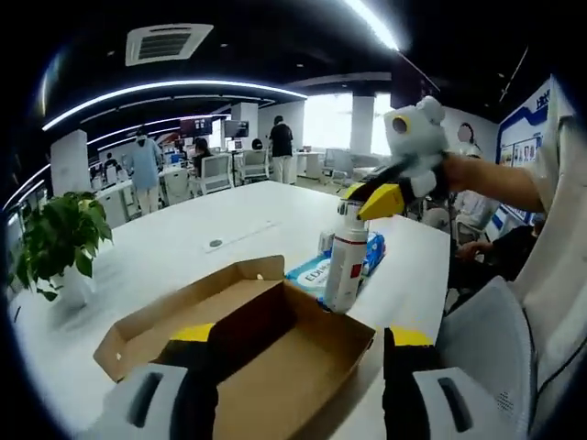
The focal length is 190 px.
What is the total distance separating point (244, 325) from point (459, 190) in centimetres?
37.7

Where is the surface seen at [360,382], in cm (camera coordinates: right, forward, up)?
(8.4, 21.3, -20.5)

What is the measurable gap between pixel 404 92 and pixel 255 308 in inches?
41.60

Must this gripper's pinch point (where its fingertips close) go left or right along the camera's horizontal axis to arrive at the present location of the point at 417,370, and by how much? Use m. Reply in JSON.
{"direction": "right", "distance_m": 0.051}

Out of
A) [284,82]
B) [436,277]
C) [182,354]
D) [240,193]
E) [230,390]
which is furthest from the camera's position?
[284,82]

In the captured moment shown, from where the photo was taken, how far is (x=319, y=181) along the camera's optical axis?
4521mm

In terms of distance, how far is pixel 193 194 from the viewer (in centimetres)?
261.1

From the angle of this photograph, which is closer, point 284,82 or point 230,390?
point 230,390

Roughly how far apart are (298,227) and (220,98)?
583.0 centimetres

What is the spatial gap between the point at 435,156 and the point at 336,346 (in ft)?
0.95

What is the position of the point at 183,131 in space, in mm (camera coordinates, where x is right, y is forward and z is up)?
(-1845, 2240, 1683)

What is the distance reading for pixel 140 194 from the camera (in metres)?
1.86

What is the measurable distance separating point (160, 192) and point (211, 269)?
2735 millimetres

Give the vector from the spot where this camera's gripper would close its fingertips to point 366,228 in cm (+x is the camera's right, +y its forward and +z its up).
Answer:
(6.6, 6.0, 6.1)

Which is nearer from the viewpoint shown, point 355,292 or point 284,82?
point 355,292

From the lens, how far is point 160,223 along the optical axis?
66.7cm

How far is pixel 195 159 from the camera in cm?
216.1

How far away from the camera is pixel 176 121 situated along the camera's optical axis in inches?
174.38

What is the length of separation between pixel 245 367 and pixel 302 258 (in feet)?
1.01

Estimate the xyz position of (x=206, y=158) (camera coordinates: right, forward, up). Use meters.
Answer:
(-1.226, 2.102, 1.046)

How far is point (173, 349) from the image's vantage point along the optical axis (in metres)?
0.06

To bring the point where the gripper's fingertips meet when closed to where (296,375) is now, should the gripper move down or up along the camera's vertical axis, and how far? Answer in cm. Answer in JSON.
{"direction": "down", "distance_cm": 14.1}

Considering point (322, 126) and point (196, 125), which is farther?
point (322, 126)

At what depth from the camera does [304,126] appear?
483.4 cm

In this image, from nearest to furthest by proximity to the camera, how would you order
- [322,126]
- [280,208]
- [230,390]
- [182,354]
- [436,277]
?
1. [182,354]
2. [230,390]
3. [436,277]
4. [280,208]
5. [322,126]

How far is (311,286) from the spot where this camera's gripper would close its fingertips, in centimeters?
22.2

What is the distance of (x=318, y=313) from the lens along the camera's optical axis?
25.4 cm
